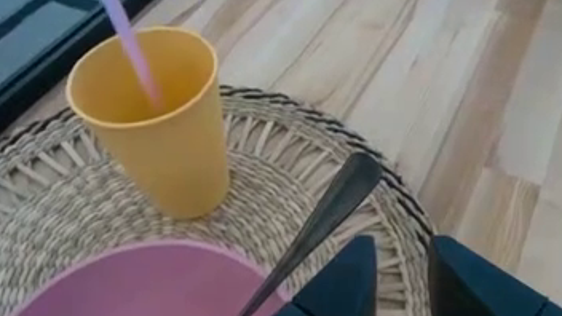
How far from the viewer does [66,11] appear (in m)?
1.94

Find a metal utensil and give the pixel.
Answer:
(324, 225)

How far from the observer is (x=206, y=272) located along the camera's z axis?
27.0 centimetres

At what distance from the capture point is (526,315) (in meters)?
0.07

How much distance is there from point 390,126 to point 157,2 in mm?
288

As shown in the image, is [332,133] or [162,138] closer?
[162,138]

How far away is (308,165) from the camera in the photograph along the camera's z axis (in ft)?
1.27

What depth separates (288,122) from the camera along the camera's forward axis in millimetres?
416

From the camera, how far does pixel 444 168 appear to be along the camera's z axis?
0.37 metres

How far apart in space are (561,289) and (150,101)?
28.8cm

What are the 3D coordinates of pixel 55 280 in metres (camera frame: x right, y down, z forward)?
(-0.107, 0.059, 0.264)

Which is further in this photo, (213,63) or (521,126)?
(521,126)

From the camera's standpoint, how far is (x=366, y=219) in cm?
35.0

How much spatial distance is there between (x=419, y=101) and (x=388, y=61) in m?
0.06

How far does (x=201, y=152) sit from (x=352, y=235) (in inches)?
4.40

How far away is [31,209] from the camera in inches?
15.39

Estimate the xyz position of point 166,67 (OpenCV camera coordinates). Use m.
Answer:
(-0.070, -0.056, 0.339)

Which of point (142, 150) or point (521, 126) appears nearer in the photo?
point (142, 150)
